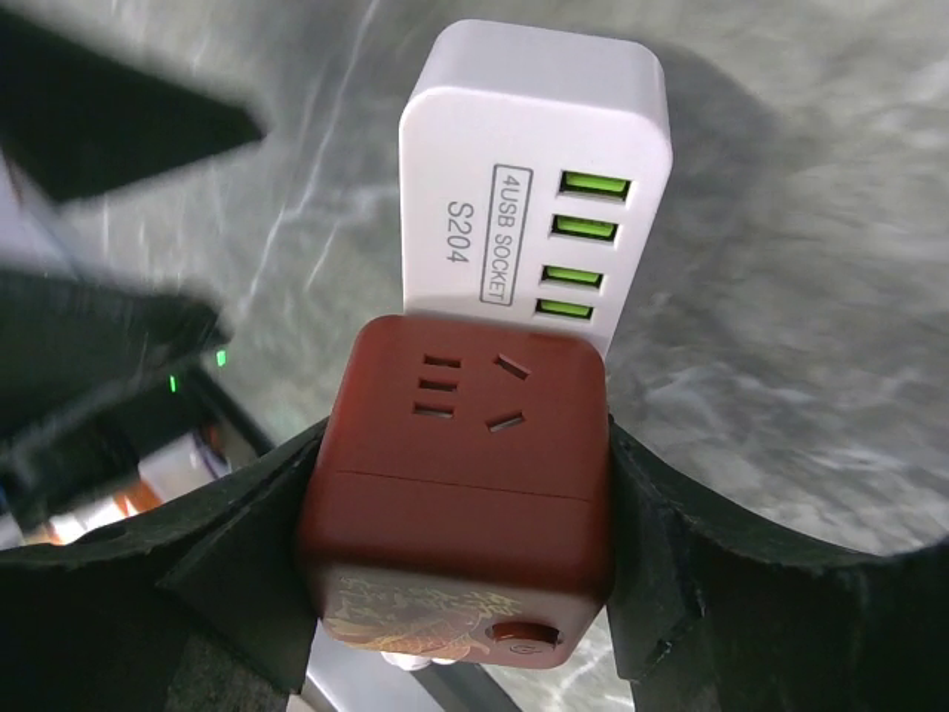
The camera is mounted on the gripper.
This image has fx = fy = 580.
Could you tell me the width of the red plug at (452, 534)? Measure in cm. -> 5.3 centimeters
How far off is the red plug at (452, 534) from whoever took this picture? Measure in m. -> 0.098 meters
